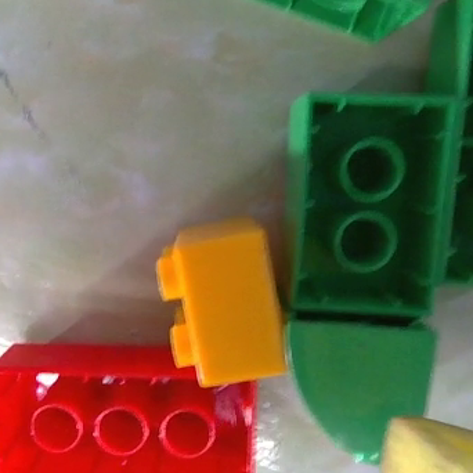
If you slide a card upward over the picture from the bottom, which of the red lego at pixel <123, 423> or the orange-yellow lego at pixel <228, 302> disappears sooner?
the red lego
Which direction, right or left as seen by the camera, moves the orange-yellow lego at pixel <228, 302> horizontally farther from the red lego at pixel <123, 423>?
right
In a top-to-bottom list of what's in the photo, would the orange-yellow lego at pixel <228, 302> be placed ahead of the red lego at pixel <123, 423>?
yes
